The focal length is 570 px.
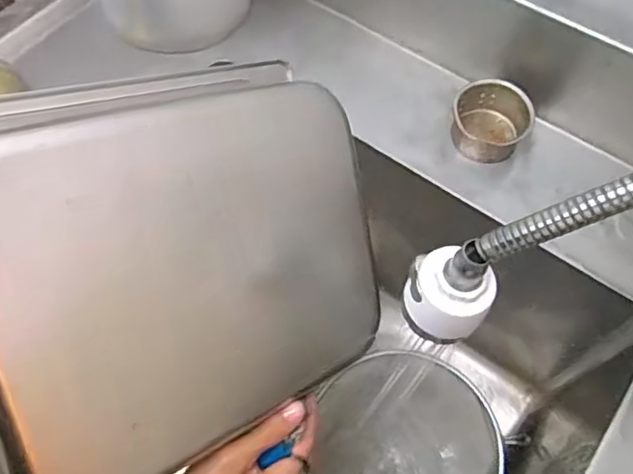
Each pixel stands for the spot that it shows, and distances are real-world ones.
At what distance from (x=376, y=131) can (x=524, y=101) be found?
6.12 inches

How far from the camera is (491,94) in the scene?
0.56 meters

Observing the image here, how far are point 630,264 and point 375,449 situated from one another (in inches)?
15.53

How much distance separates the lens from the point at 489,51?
0.57 metres

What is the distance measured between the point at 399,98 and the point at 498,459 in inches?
16.87

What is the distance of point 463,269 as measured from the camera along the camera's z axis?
0.983 ft

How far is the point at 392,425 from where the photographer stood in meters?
0.74

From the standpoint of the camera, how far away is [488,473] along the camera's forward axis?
666mm

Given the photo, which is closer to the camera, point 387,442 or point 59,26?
point 59,26

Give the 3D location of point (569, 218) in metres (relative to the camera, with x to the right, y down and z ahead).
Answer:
(0.115, -0.009, 0.258)

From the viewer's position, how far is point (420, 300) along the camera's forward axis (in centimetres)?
32.1

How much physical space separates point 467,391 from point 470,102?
0.37 meters

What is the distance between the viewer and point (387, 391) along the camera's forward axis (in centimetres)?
76.2

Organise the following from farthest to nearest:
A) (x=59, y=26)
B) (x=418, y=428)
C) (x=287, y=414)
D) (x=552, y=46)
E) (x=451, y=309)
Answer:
(x=418, y=428), (x=59, y=26), (x=552, y=46), (x=287, y=414), (x=451, y=309)

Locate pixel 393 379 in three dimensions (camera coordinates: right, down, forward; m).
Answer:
(0.103, 0.191, 0.765)

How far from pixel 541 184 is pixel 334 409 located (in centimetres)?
40.8

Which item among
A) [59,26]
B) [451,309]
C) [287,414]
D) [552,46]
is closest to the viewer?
[451,309]

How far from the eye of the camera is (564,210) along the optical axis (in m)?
0.26

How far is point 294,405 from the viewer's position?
0.40 meters

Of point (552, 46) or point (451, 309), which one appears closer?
point (451, 309)

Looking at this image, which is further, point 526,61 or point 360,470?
point 360,470

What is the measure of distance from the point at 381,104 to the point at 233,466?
1.332 feet

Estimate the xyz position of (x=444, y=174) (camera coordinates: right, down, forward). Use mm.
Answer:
(129, -63, 574)
